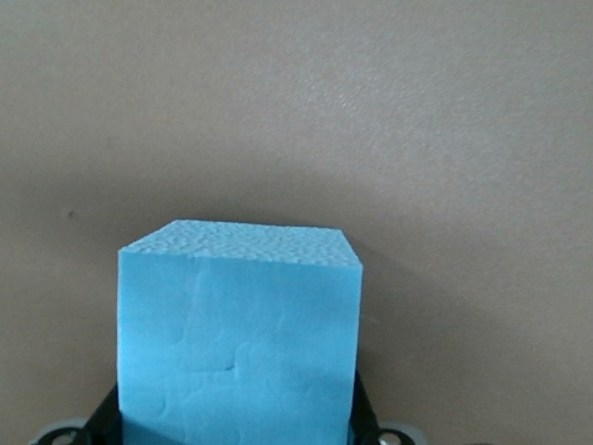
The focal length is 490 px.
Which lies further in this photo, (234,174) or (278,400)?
(234,174)

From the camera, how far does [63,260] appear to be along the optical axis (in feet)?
0.581

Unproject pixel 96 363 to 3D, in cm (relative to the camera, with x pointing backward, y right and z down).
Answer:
(-18.2, -7.6, 5.3)

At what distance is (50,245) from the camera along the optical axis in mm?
177

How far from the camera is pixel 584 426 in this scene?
178mm

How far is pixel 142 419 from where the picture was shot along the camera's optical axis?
12.6cm

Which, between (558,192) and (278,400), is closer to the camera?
(278,400)

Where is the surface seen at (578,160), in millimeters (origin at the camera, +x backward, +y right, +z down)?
(-166, 94, -21)

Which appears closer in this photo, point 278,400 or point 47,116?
point 278,400

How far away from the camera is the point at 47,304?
7.07 inches

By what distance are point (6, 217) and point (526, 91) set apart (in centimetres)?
18.9

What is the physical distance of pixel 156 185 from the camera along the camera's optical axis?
0.564 ft

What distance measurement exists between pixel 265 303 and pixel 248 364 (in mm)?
17

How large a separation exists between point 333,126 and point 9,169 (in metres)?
0.119

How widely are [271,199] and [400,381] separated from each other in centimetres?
8.0

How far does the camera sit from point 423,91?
0.539ft

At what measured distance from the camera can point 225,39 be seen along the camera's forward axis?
6.47 inches
